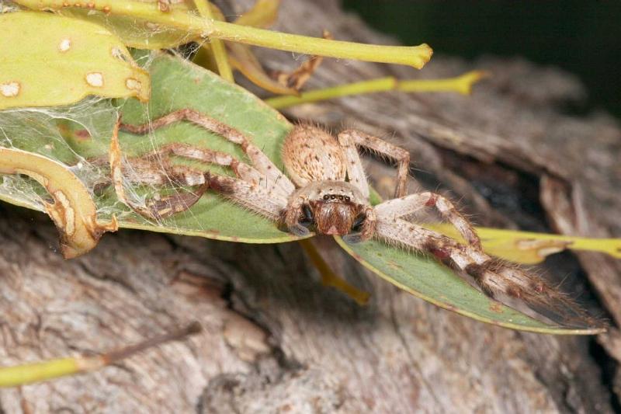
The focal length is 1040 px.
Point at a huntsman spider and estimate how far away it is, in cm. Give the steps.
Location: (342, 202)
Edge pixels: (125, 124), (587, 318)
Size in the image = √((587 − 125)² + (318 − 124)²) = 501 px
Real size ≈ 7.2 cm
Distance = focal length × real size / size in the image = 1040 × 7.2 / 501 = 14.9 cm
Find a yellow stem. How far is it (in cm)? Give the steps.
Location: (380, 86)
Edge pixels: (265, 100), (484, 75)
Size in the image = √((484 − 265)² + (100 − 75)²) = 220 px
Real size ≈ 3.8 cm
Distance = focal length × real size / size in the image = 1040 × 3.8 / 220 = 18.0 cm
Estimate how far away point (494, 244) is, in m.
0.157
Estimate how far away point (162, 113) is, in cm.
14.5
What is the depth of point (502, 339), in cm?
18.0
